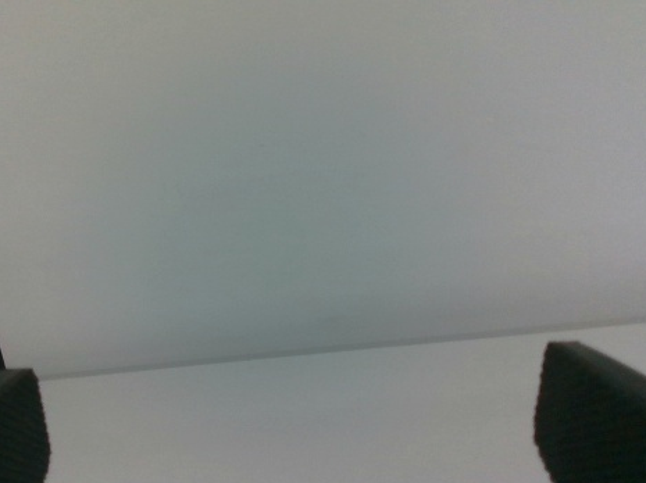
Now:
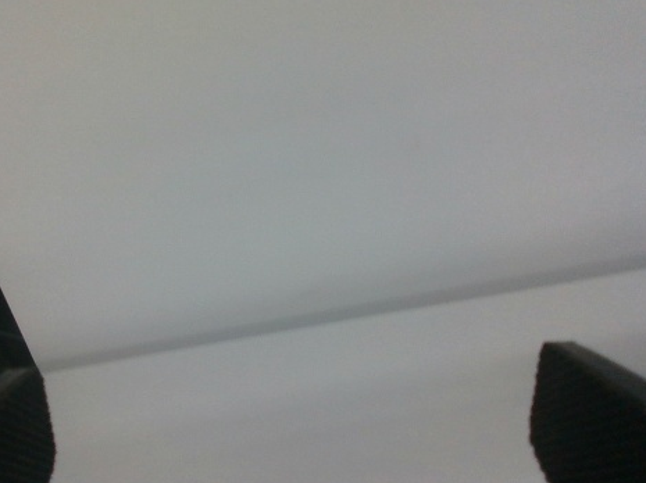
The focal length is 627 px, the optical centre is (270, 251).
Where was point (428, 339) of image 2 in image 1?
[472, 370]
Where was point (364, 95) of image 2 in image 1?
[404, 82]
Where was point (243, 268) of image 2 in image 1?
[256, 280]
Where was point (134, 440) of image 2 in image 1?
[100, 456]
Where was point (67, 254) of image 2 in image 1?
[58, 244]
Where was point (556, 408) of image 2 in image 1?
on the gripper
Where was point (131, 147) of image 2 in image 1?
[142, 122]
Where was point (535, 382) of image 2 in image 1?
on the gripper
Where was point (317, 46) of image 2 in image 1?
[354, 22]
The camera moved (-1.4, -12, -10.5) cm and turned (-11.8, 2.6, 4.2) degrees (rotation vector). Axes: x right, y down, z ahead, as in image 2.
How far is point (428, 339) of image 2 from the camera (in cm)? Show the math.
Same point in image 1: (472, 370)
Lens distortion: small
Without the rotation = (472, 370) rotated by (11.8, -2.6, -4.2) degrees = (441, 225)
Shift in y = 225 - 339 = -114 px
Pixels from centre = 225 - 251 = -26 px
Depth = (focal length * move down - pixels from centre * move ahead) / shift = (627 * (-12) - (-26) * (-10.5)) / (-114) = (-7524 - 273) / (-114) = -7797 / (-114) = 68.4 cm
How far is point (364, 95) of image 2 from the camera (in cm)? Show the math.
Same point in image 1: (404, 82)
Lens distortion: small
Without the rotation = (404, 82) rotated by (11.8, -2.6, -4.2) degrees = (366, -74)
Shift in y = -74 - 95 = -169 px
Pixels from centre = -74 - 251 = -325 px
Depth = (focal length * move down - pixels from centre * move ahead) / shift = (627 * (-12) - (-325) * (-10.5)) / (-169) = (-7524 - 3412.5) / (-169) = -10936.5 / (-169) = 64.7 cm
